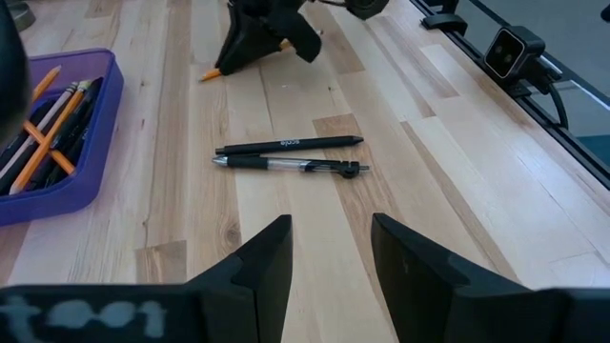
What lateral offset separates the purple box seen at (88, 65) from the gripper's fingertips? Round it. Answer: Maybe 27 centimetres left.
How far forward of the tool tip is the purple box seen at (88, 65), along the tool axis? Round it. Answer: Approximately 29 centimetres.
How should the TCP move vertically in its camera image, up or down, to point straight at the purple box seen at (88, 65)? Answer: Up in the wrist-cam view.
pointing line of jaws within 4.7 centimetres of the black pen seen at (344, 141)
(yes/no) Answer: Yes
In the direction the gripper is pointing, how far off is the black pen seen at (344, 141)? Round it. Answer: 20 centimetres more.
